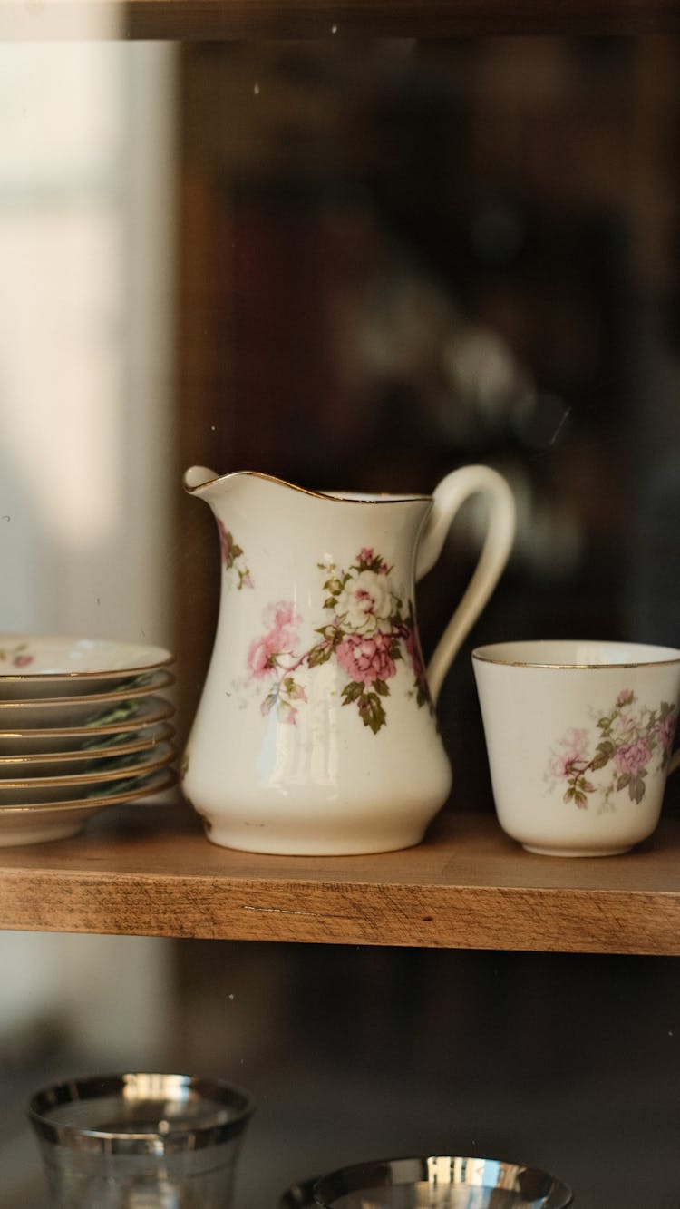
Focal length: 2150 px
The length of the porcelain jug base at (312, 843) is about 0.09 m.
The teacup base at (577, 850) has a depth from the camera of 0.85 m.
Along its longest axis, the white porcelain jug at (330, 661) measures 0.15 m.
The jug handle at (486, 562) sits 0.90 m from the camera.
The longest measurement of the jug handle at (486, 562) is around 0.10 m.
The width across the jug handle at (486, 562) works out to 0.04 m.
